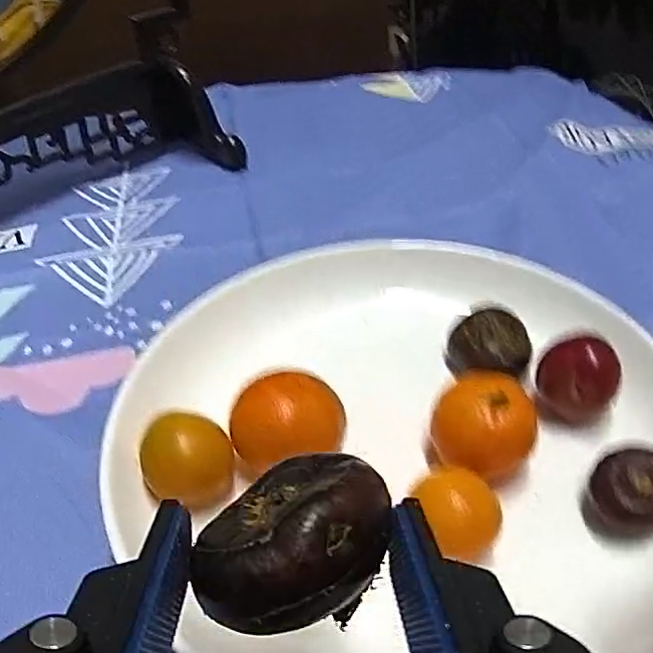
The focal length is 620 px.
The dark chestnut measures 0.043 m across.
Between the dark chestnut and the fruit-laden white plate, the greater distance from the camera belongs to the fruit-laden white plate.
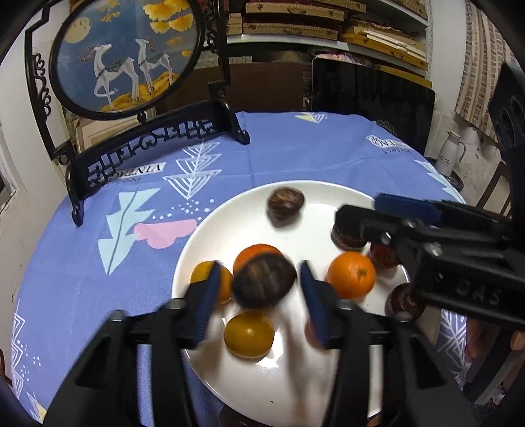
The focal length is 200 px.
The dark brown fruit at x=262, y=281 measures 0.038 m across.
